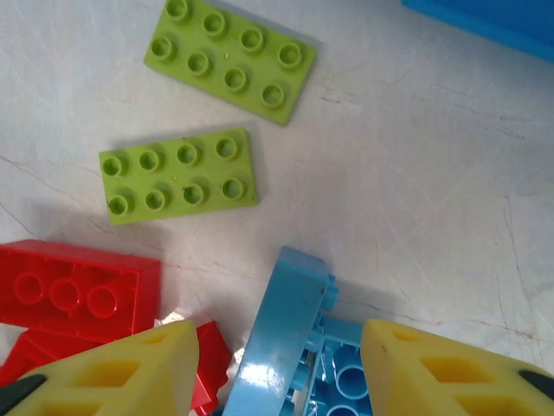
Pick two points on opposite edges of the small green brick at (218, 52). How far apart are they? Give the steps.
Real size ≈ 6.5 cm
Edges: (157, 27), (301, 87)
Size in the image = √((301 - 157)² + (87 - 27)²) = 156 px
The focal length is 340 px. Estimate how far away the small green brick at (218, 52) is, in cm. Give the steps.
Distance = focal length × real size / size in the image = 340 × 6.5 / 156 = 14.2 cm
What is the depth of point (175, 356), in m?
0.074
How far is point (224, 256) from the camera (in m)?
0.149
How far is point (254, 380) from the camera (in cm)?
11.9
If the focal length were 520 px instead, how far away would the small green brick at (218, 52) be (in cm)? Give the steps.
Distance = focal length × real size / size in the image = 520 × 6.5 / 156 = 21.7 cm
